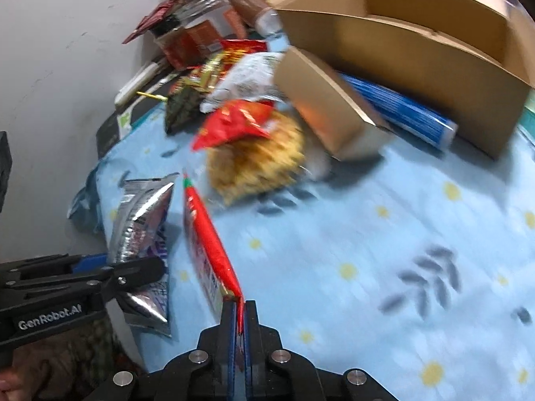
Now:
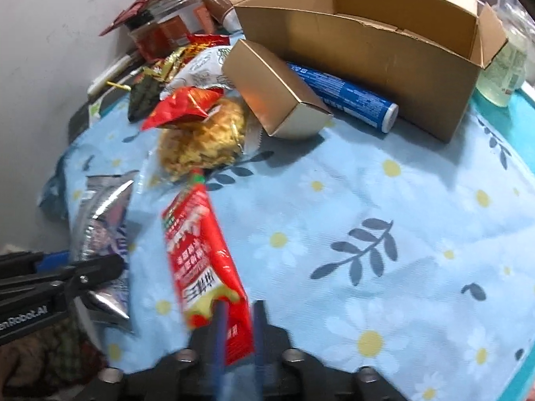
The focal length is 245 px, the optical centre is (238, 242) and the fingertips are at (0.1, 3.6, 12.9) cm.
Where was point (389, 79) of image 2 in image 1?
[440, 91]
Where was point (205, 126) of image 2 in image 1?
[260, 144]
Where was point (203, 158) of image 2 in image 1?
[261, 180]
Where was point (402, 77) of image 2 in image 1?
[453, 90]
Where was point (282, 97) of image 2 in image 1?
[345, 115]
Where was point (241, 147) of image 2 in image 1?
[303, 168]
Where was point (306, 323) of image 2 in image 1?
[374, 357]
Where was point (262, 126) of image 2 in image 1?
[324, 145]
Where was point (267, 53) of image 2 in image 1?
[321, 64]
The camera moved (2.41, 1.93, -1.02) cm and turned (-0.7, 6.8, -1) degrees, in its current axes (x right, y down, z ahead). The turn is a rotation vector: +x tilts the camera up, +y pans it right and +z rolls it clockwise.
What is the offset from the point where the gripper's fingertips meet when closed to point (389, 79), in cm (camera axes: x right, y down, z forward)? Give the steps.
Same point in image 1: (440, 91)
Lens distortion: noticeable, but triangulation still works here
With the camera's turn undone = (440, 91) rotated by (0.7, -6.8, 1) degrees = (399, 103)
Parallax in y = 103 − 79 = 24 px
Pixels from centre = 103 − 242 = -139 px
Depth = (focal length × move down − pixels from centre × move ahead) / parallax = (245 × 1.93 − (-139) × (-1.02)) / 24 = (472.85 − 141.78) / 24 = 331.07 / 24 = 13.8 cm
Right of the camera ≈ 12.4 cm
Down from the camera ≈ -13.4 cm
Offset = (right, down, depth) − fingertips = (12.4, -13.4, 13.8) − (0.1, 3.6, 12.9) = (12.3, -17.0, 0.9) cm
Between the fingers? no
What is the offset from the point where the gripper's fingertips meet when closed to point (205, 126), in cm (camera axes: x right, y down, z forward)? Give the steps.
Same point in image 1: (260, 144)
Lens distortion: too large to triangulate
Depth ≈ 18.3 cm
Right of the camera ≈ -2.7 cm
Down from the camera ≈ -9.5 cm
Offset = (right, down, depth) − fingertips = (-2.7, -9.5, 18.3) − (0.1, 3.6, 12.9) = (-2.8, -13.1, 5.4) cm
Between the fingers? no
